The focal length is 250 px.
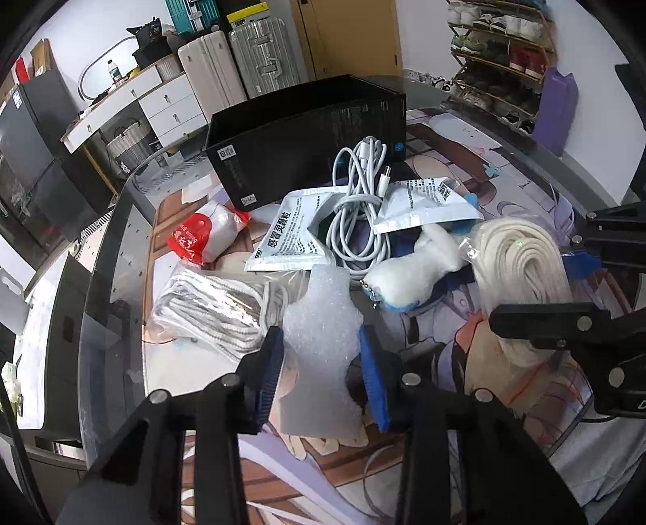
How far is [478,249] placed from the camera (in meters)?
0.09

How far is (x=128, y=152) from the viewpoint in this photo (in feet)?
3.83

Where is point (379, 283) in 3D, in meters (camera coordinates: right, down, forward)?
(0.032, 0.008, 0.134)

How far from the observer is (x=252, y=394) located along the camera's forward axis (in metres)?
0.07

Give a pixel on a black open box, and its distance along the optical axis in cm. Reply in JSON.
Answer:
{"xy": [307, 136], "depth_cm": 18.1}

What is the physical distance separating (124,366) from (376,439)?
20.7 centimetres

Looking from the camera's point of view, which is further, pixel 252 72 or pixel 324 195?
pixel 252 72

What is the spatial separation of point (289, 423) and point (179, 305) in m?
0.10

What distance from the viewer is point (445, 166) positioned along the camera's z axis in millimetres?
212

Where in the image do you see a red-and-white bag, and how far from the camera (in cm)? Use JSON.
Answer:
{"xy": [202, 234], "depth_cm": 18.0}

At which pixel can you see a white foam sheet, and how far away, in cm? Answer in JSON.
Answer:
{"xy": [323, 322], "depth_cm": 11.9}

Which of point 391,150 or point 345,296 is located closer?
point 345,296

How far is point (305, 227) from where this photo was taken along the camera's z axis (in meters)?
0.18

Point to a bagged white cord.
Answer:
[210, 307]

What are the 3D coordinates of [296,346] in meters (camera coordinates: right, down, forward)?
(-0.011, 0.036, 0.110)

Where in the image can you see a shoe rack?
[500, 52]

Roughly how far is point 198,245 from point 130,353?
11.9cm

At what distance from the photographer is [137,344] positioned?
16.6cm

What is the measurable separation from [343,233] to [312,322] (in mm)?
73

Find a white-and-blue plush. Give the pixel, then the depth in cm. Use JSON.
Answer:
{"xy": [407, 274], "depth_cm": 13.0}

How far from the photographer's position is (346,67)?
1.61 metres

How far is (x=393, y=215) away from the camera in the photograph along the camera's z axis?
0.15 meters

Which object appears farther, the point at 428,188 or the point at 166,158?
the point at 166,158
